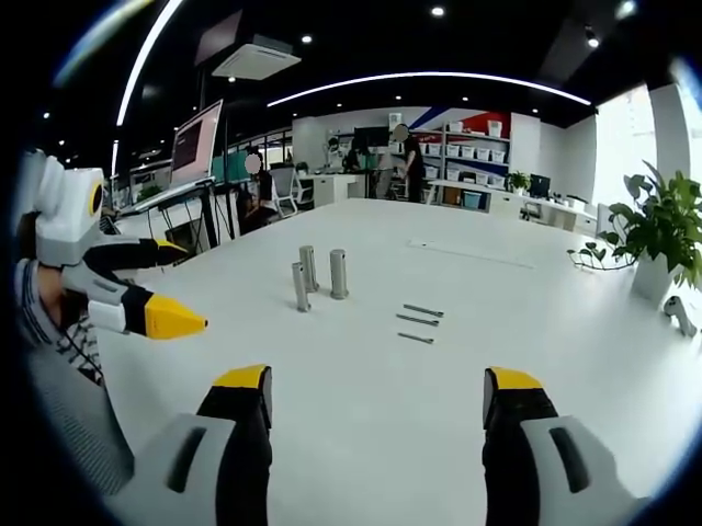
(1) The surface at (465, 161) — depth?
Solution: approx. 440.8cm
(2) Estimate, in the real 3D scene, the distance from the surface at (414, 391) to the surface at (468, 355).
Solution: approx. 7.6cm
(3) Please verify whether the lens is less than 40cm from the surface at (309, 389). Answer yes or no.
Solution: yes
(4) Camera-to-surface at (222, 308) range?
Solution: approx. 27.7cm
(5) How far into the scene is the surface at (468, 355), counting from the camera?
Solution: approx. 21.1cm
